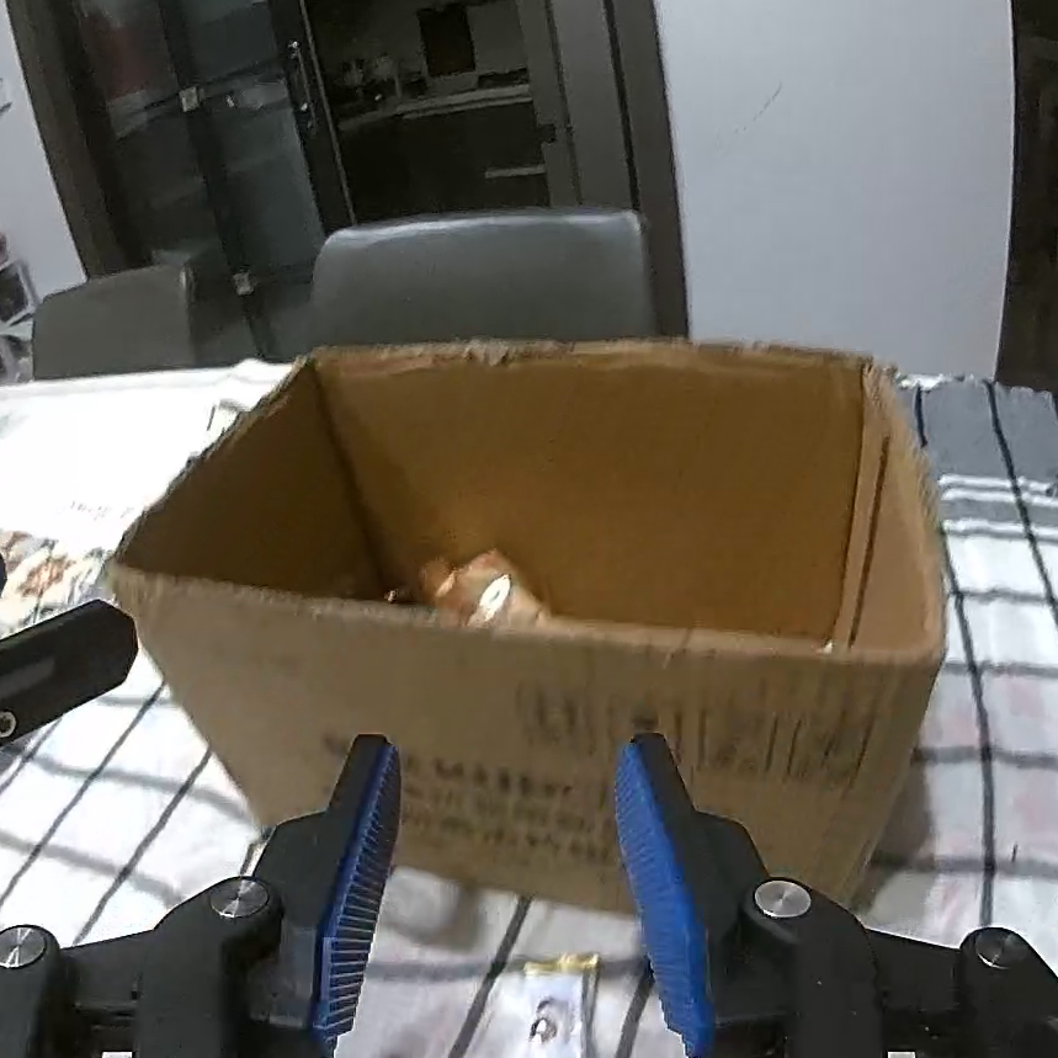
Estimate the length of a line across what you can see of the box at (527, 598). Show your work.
Real size ≈ 20.6 cm
Endpoints: (527, 343), (527, 897)
Size in pixels = 897 - 343 = 554 px
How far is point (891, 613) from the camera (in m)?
0.197
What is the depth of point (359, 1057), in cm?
22.3
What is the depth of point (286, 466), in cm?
30.6
